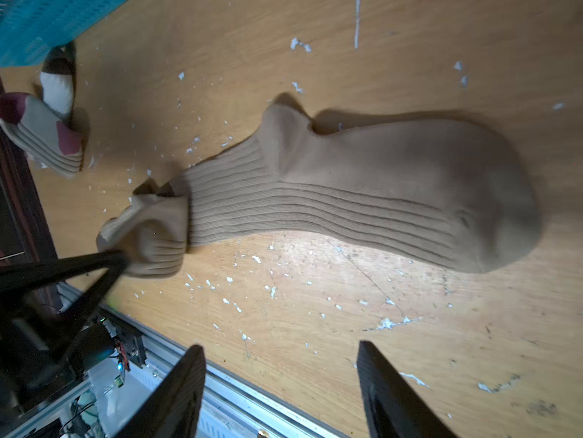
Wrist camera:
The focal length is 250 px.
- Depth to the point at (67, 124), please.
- Somewhere near 0.339 meters.
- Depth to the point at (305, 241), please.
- Somewhere near 0.197 meters.
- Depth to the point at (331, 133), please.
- Somewhere near 0.166 meters.
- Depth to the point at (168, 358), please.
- Somewhere near 0.366 meters.
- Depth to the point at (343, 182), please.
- Somewhere near 0.170 meters.
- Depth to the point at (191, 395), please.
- Somewhere near 0.086 meters.
